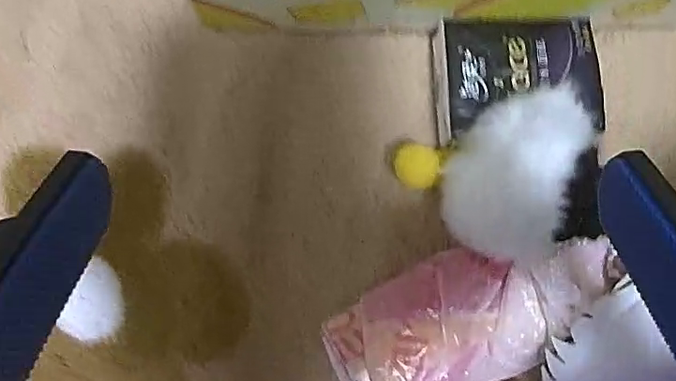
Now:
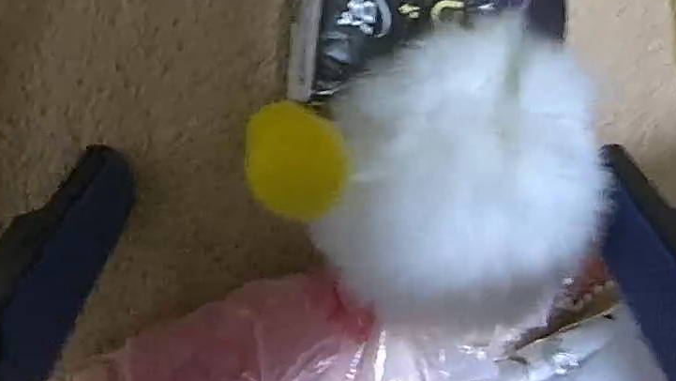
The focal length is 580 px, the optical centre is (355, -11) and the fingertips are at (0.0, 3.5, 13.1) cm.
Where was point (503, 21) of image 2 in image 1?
[548, 77]
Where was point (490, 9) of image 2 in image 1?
[546, 75]
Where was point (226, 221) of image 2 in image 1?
[412, 222]
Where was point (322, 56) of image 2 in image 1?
[453, 116]
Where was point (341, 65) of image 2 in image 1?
[465, 119]
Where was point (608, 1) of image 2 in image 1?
[640, 52]
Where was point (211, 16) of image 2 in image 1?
[389, 104]
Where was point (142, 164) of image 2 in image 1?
[359, 194]
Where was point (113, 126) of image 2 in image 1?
[340, 173]
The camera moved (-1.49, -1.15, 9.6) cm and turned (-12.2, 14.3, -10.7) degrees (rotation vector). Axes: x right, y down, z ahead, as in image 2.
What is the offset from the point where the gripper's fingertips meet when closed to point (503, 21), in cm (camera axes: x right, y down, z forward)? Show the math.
Match in image 1: (548, 77)
Lens distortion: small
Without the rotation = (548, 77) rotated by (12.2, -14.3, 10.7) degrees = (388, -29)
Shift in x = 388 - 503 = -115 px
Pixels from centre = 388 - 355 = 33 px
Depth = (focal length × move right - pixels from centre × move ahead) / shift = (580 × (-1.49) - 33 × 9.6) / (-115) = (-864.2 - 316.8) / (-115) = -1181 / (-115) = 10.3 cm
Right of the camera = (x - centre x) × depth / focal length = (503 - 355) × 10.3 / 580 = 2.6 cm
Down from the camera = (y - centre y) × depth / focal length = (21 - (-11)) × 10.3 / 580 = 0.6 cm
From the fingertips = (right, down, depth) - fingertips = (2.6, 0.6, 10.3) - (0.0, 3.5, 13.1) = (2.6, -2.9, -2.8) cm
Between the fingers? no
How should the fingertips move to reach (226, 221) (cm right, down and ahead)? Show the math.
Match in image 1: (412, 222)
Lens distortion: large, but it mostly cancels out here
Without the rotation = (412, 222) rotated by (12.2, -14.3, 10.7) degrees = (236, 83)
Shift in y = 83 - 221 = -138 px
Pixels from centre = 83 - (-11) = 94 px
Depth = (focal length × move down - pixels from centre × move ahead) / shift = (580 × (-1.15) - 94 × 9.6) / (-138) = (-667 - 902.4) / (-138) = -1569.4 / (-138) = 11.4 cm
Right of the camera ≈ -2.7 cm
Down from the camera ≈ 4.9 cm
From the fingertips = (right, down, depth) - fingertips = (-2.7, 4.9, 11.4) - (0.0, 3.5, 13.1) = (-2.7, 1.4, -1.7) cm
Between the fingers? maybe
